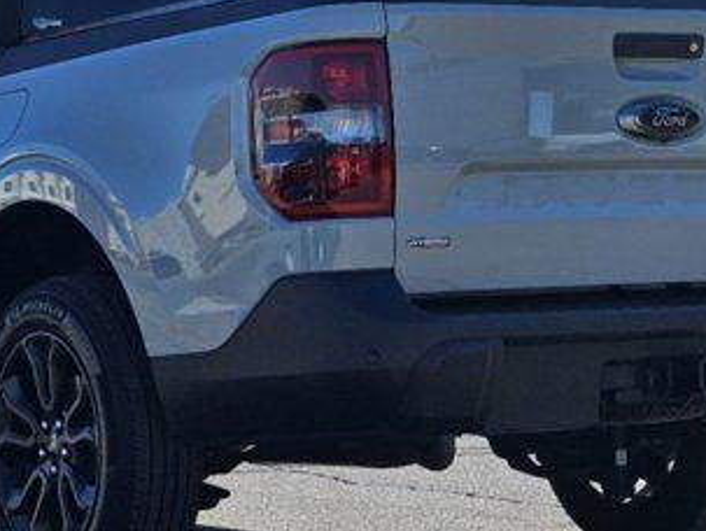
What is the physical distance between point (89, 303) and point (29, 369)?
0.38 metres

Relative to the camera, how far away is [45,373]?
6.29 metres

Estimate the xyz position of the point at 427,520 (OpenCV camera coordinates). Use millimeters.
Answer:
(240, 824, 8194)

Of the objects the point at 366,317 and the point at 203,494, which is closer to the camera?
the point at 366,317

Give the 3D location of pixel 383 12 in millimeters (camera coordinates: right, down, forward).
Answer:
(67, -563, 5627)

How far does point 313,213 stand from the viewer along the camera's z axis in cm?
556

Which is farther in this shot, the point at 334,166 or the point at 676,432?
the point at 676,432

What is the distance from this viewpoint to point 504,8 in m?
5.79

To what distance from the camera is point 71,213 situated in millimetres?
6123

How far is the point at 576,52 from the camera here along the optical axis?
19.3 feet

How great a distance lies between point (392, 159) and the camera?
5.60 m

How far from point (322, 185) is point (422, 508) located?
315 centimetres

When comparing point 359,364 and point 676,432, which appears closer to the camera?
point 359,364

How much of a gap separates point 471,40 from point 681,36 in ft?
1.98

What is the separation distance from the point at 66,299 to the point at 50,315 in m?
0.07

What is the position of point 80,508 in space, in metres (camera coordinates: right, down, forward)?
(-0.66, 0.59, 6.15)

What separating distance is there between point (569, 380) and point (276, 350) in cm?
70

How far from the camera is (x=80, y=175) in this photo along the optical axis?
608 centimetres

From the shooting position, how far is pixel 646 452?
7.15m

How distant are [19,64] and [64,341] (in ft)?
2.69

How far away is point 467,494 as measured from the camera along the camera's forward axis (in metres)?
8.97
